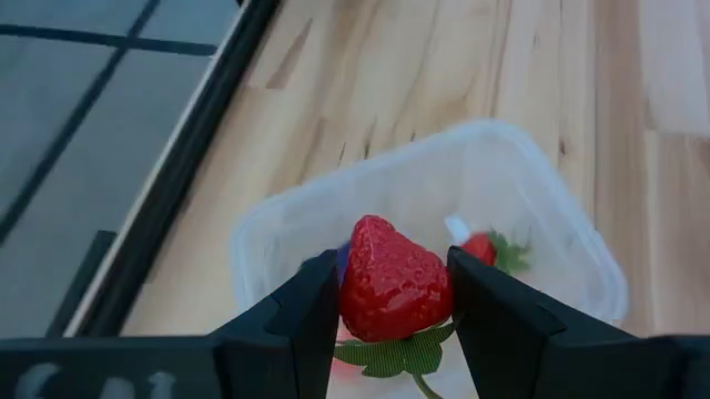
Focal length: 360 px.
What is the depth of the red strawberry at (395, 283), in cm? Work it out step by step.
True size ≈ 2.9 cm
Edges: (345, 273), (451, 295)
Size in the image = √((451 − 345)² + (295 − 273)²) = 108 px
Distance = focal length × true size ÷ size in the image = 360 × 2.9 ÷ 108 = 9.7 cm
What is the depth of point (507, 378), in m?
0.069
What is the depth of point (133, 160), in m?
1.421
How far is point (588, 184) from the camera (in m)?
0.270
